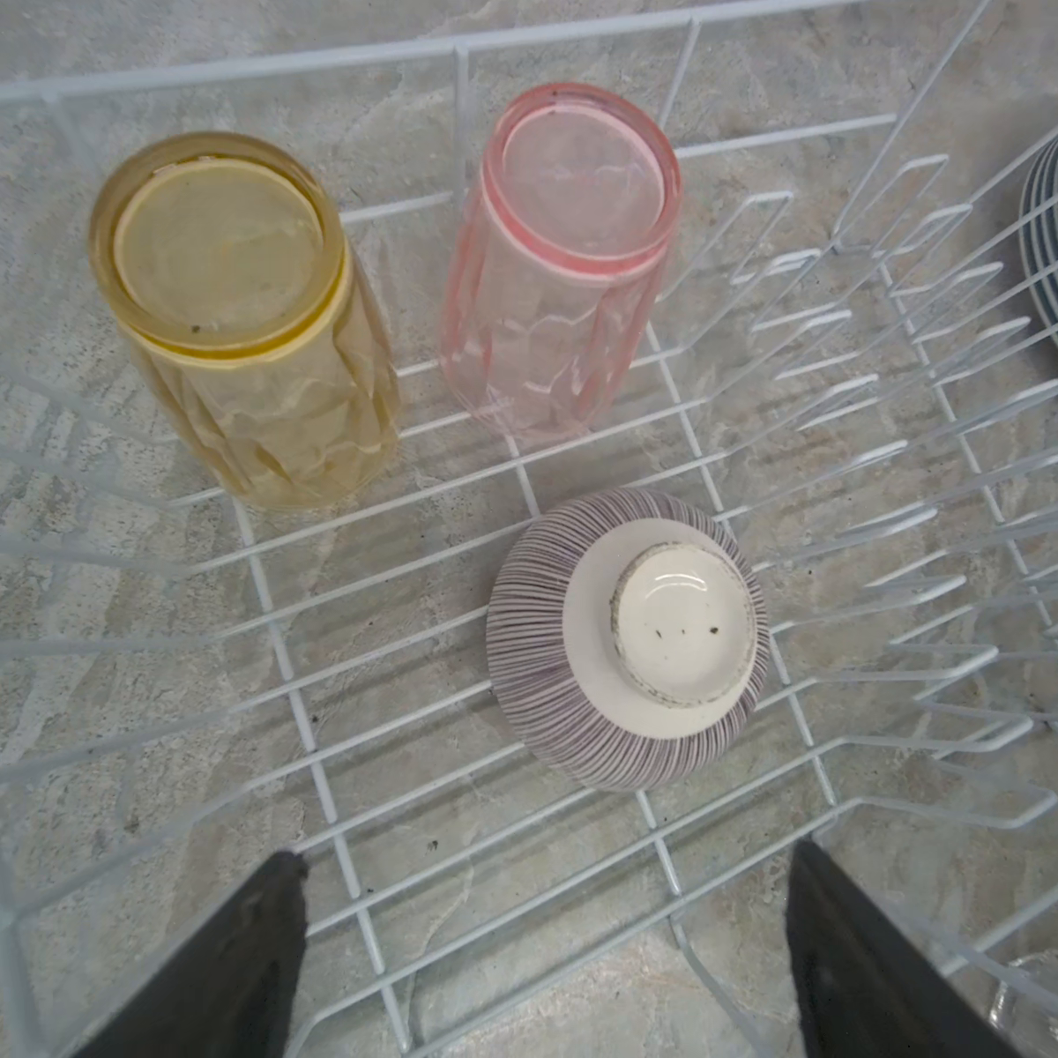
- For a 150 mm opening, is the pink tumbler @ (x=561, y=257) narrow enough?
Options: Yes | No
- Yes
- Using depth, how far is the pink tumbler @ (x=561, y=257) from the pink-striped bowl @ (x=624, y=642)?
Options: 110 mm | 25 mm | 12 mm | 52 mm
- 110 mm
- Do you think the yellow tumbler @ (x=241, y=311) or the pink-striped bowl is closer to the camera?
Options: the pink-striped bowl | the yellow tumbler
- the yellow tumbler
